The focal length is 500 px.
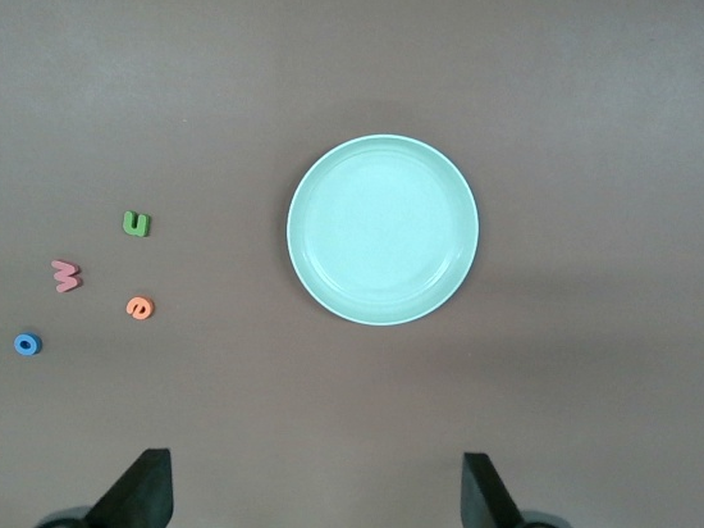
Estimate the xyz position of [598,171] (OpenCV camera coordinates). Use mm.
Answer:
(264, -99, 530)

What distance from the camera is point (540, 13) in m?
0.497

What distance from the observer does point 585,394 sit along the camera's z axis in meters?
0.584

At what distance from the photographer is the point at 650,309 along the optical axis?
1.850 ft

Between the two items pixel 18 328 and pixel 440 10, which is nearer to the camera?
pixel 440 10

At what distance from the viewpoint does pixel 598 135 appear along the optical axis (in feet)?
1.715

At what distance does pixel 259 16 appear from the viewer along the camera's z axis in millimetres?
493

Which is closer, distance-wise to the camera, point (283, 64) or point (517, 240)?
point (283, 64)

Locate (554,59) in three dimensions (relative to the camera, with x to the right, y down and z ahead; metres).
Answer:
(0.206, -0.207, 0.506)

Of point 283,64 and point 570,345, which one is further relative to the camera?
point 570,345

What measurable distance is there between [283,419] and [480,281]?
0.926 feet

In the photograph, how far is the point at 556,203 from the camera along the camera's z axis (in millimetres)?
537

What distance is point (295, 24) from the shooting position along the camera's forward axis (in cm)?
49.6

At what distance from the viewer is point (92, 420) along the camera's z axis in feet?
1.910

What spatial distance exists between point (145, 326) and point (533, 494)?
51.7 cm

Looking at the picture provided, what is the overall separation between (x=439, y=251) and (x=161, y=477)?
1.416 feet

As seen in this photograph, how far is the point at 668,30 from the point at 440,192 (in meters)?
0.278
